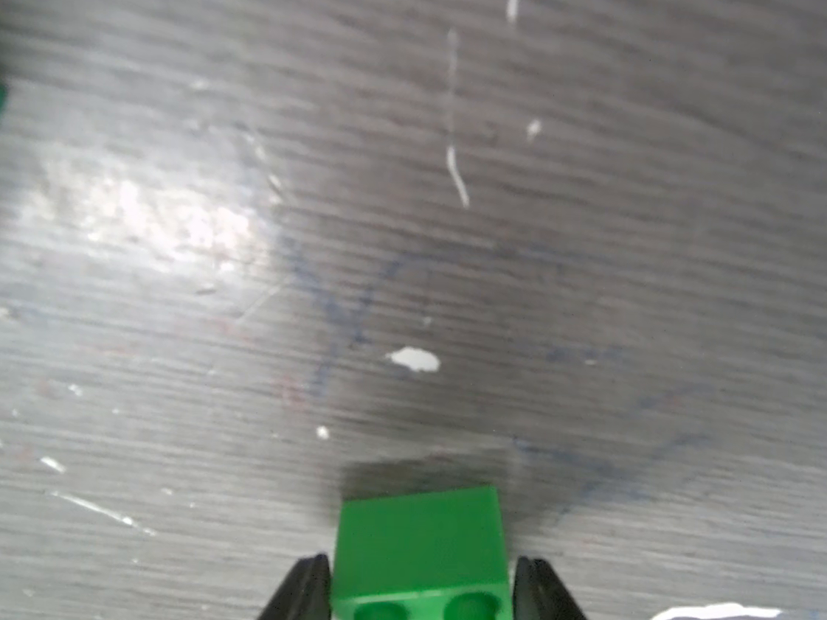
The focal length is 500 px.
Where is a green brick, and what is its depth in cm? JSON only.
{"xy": [420, 595], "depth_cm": 8.6}
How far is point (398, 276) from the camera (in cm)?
7.4
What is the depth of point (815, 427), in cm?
9.3
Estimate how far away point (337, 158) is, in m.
0.064
